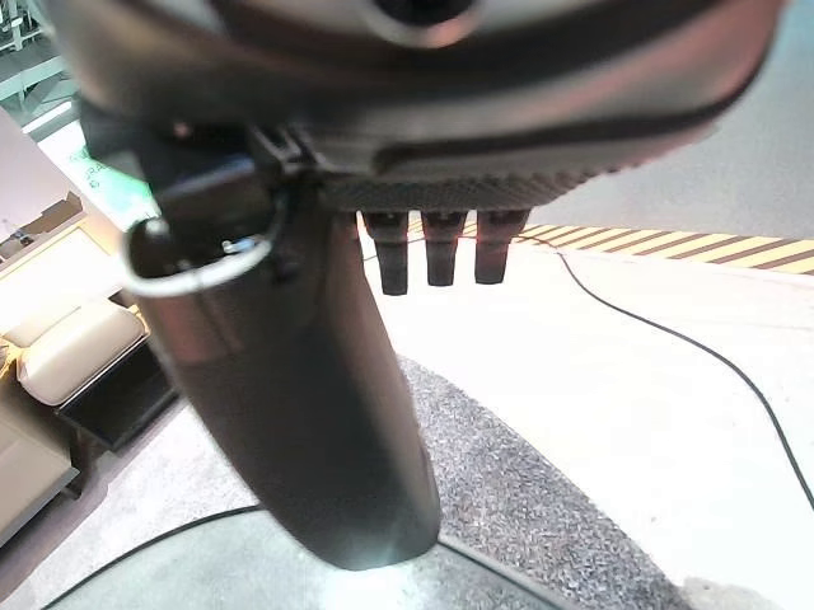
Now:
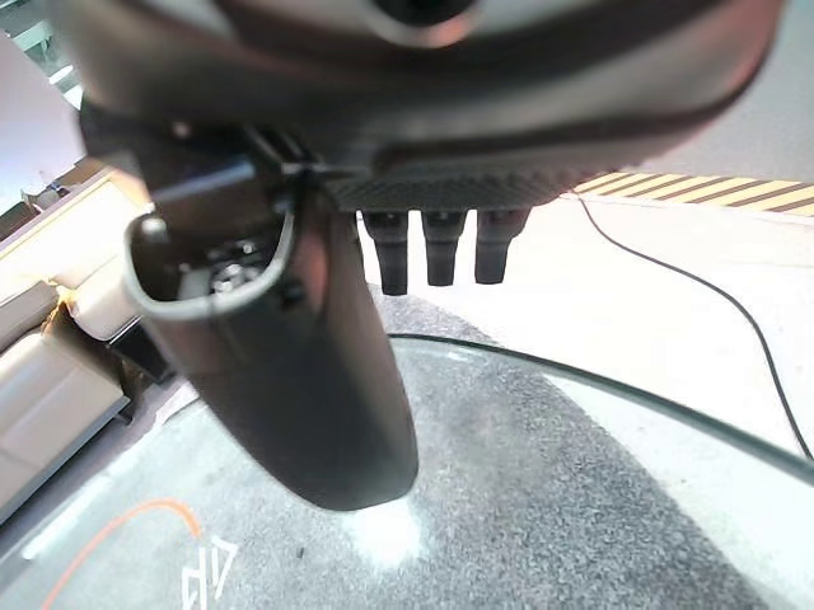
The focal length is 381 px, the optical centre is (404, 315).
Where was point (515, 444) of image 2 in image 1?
[514, 538]
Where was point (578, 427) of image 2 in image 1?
[583, 519]
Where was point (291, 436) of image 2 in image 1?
on the gripper
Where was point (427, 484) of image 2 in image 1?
[414, 589]
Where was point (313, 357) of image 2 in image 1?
on the gripper
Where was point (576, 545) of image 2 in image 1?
out of view
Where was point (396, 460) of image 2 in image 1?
on the gripper
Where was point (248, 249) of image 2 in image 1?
moved
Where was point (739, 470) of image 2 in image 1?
[769, 575]
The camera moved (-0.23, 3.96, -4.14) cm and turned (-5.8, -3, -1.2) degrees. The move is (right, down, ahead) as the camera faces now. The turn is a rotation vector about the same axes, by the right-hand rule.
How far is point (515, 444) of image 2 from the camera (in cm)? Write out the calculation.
Match in image 1: (514, 538)
Lens distortion: small
Corrected for the turn = (514, 538) rotated by (5.8, 3, 1.2) degrees = (525, 494)
Disparity in y = 494 - 444 = 50 px
Pixels from centre = 494 - 315 = 179 px
Depth = (focal length × move down - pixels from centre × move ahead) / disparity = (381 × 3.96 - 179 × (-4.14)) / 50 = (1508.76 - (-741.06)) / 50 = 2249.82 / 50 = 45.0 cm
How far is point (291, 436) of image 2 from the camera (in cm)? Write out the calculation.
Match in image 1: it moves with the camera, so can't triangulate
Depth ≈ 7.3 cm
